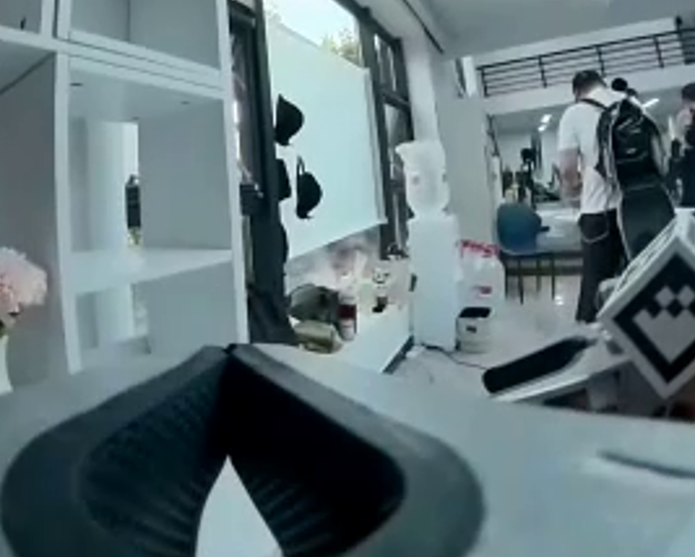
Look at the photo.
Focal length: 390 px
farther from camera: the surface at (477, 217) or the surface at (121, 253)?

surface at (477, 217)

Which has the larger depth value, the surface at (407, 170) or the surface at (376, 170)?

surface at (376, 170)

How far are the surface at (566, 58) and the surface at (407, 170) from each other? (in meters) Leave out the unit.

2.99

How far away does the surface at (566, 58) sit from the point where this was shot? (in meters) Leave out the unit.

3.90

Tell me the distance from the viewpoint to the surface at (235, 222). (in meters) Leave out the unit.

0.57

Report the depth value at the surface at (214, 454). (in meters) Leave out the unit.

0.11

The surface at (214, 454) and the surface at (235, 222): distance? (in meters) Leave out the unit.

0.49

